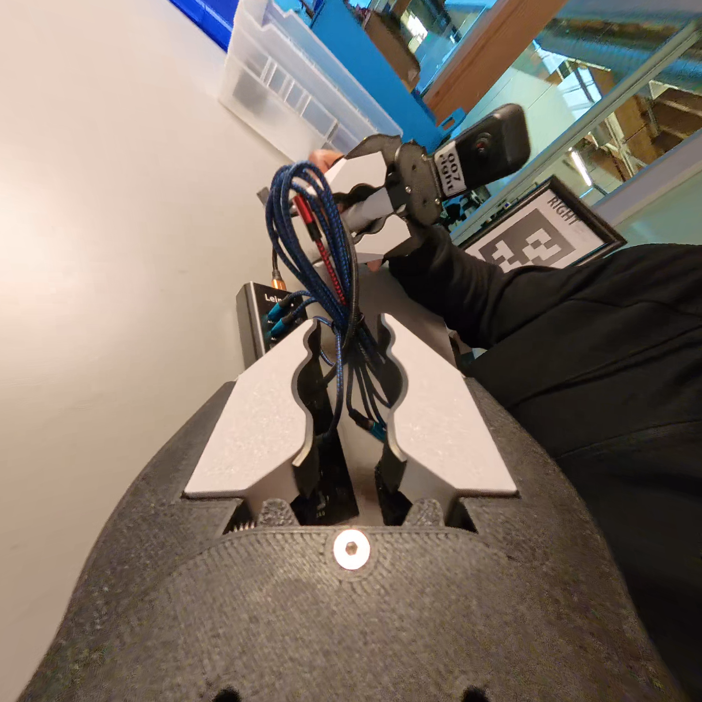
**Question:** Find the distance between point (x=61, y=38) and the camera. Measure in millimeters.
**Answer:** Approximately 248 millimeters.

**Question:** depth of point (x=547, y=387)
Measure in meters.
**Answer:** Its depth is about 0.332 meters.

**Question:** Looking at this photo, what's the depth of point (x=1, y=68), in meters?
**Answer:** 0.197 meters or so.

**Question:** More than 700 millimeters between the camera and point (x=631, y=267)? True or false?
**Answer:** False

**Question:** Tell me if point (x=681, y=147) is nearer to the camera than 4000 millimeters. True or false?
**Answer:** True

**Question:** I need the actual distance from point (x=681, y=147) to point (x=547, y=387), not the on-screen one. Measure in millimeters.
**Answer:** The distance is about 2441 millimeters.

